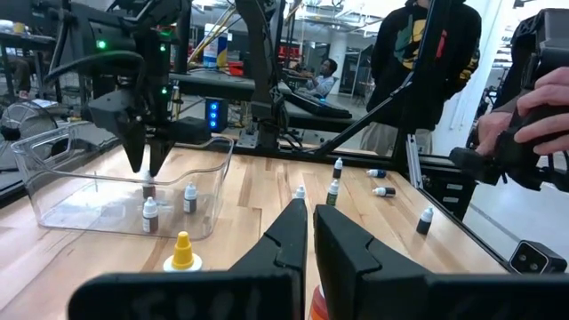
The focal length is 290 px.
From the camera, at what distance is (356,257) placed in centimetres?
6.5

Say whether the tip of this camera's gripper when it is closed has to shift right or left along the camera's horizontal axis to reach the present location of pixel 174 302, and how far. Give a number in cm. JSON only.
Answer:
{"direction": "left", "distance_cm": 2.4}

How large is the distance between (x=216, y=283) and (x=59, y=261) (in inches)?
13.76

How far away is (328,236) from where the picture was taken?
0.080 m

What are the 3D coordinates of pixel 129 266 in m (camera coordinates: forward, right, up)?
(0.297, -0.164, -0.108)

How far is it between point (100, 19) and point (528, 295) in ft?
1.272

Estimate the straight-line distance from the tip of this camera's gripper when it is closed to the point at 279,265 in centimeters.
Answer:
5.2

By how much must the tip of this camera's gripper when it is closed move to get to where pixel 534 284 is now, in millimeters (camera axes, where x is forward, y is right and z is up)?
(-74, 21, 4)

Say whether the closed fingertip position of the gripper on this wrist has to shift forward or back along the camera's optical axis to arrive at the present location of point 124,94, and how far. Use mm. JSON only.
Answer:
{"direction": "forward", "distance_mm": 235}

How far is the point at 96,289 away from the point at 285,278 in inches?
0.91

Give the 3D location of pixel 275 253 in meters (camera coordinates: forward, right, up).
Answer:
(0.064, -0.003, -0.020)

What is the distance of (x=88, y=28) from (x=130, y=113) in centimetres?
9.4

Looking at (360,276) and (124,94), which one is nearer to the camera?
(360,276)

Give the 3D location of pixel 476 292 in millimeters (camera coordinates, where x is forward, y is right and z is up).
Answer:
(35, 24, -16)

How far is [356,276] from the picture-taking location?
0.197ft

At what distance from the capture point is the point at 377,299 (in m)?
0.051

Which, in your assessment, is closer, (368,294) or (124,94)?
(368,294)

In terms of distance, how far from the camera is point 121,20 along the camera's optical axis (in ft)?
1.047

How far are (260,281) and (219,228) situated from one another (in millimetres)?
354

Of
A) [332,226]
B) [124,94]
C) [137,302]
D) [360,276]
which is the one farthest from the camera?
[124,94]

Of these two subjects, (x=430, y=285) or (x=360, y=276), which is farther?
(x=360, y=276)

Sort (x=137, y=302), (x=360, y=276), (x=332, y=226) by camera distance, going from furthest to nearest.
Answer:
(x=332, y=226), (x=360, y=276), (x=137, y=302)

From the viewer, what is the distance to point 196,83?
800mm

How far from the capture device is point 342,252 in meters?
0.068

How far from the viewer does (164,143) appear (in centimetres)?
39.6

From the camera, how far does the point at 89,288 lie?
0.115 feet

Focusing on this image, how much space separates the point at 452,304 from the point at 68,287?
0.336 m
